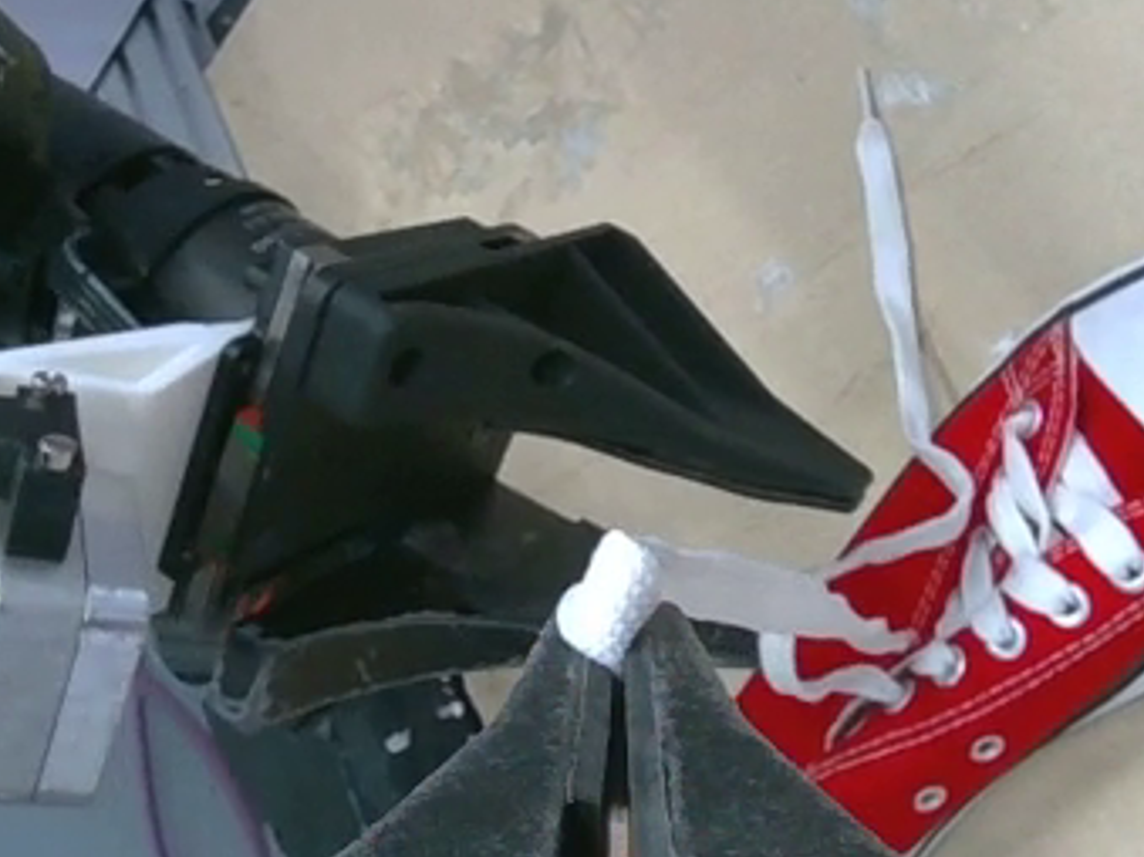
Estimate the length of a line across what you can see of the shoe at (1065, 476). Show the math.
Actual size ~ 13.4 cm
Endpoints: (962, 809), (1131, 264)
Apparent size = sqrt((1131 - 962)**2 + (809 - 264)**2) = 571 px
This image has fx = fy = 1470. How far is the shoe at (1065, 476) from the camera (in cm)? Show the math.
Depth = focal length * actual size / apparent size = 1470 * 13.4 / 571 = 34.5 cm
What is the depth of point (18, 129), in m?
0.264
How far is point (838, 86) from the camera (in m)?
0.450
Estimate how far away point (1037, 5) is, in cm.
40.8
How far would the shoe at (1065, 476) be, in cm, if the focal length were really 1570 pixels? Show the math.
Depth = focal length * actual size / apparent size = 1570 * 13.4 / 571 = 36.8 cm
